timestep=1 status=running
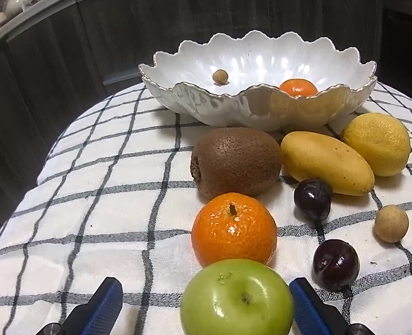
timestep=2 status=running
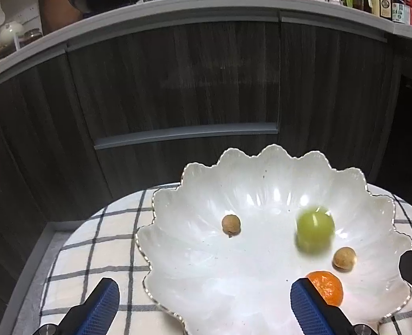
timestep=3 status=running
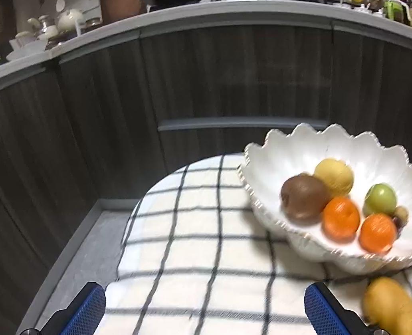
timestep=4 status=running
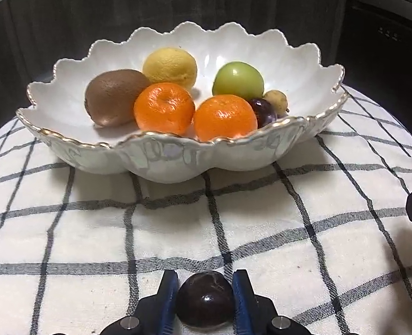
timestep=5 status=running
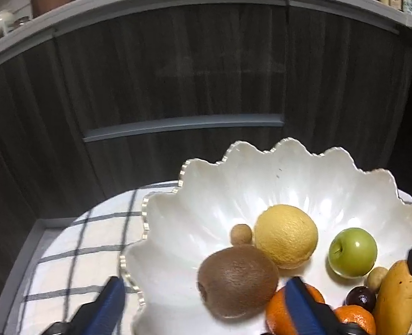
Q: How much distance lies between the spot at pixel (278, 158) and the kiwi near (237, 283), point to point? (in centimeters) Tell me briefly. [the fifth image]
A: 17.1 cm or so.
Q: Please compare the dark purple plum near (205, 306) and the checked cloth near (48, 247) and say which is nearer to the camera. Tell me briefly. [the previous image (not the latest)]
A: The dark purple plum, it seems.
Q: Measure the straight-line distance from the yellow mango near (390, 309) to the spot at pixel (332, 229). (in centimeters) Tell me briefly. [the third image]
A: Around 11.6 cm.
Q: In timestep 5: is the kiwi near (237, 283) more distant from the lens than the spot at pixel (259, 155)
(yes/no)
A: no
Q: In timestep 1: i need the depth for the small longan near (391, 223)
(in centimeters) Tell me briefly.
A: I'd estimate 12.1 cm.
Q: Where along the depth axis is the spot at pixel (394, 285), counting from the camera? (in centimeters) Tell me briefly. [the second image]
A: 15.8 cm, roughly.
